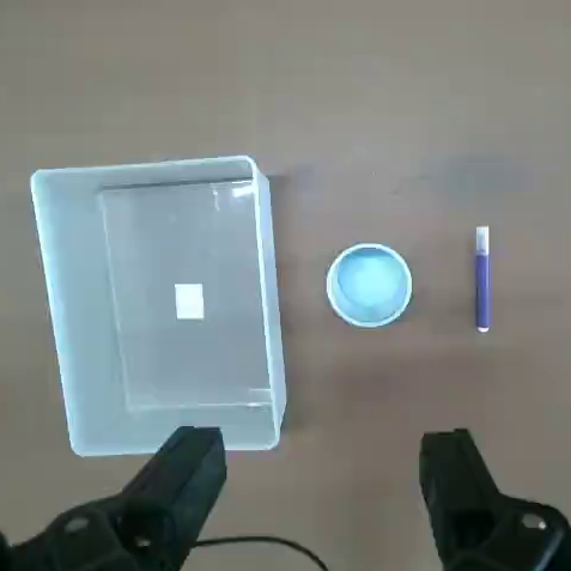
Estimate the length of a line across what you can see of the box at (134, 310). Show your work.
Actual size ≈ 25.2 cm
Edges: (52, 317), (277, 299)
Size in the image = √((277 − 52)² + (317 − 299)²) = 226 px
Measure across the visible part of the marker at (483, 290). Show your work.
Actual size ≈ 13.2 cm
Edges: (483, 226), (483, 332)
Size in the image = 332 − 226 = 106 px
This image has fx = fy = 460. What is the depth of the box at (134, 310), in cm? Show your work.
Distance = focal length × actual size ÷ size in the image = 460 × 25.2 ÷ 226 = 51.3 cm
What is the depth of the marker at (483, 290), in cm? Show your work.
Distance = focal length × actual size ÷ size in the image = 460 × 13.2 ÷ 106 = 57.3 cm
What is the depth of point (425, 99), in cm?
55.4
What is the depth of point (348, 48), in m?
0.548
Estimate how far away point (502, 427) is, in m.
0.612
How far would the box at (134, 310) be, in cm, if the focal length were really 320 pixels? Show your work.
Distance = focal length × actual size ÷ size in the image = 320 × 25.2 ÷ 226 = 35.7 cm
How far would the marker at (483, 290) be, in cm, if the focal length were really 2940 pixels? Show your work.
Distance = focal length × actual size ÷ size in the image = 2940 × 13.2 ÷ 106 = 366.1 cm
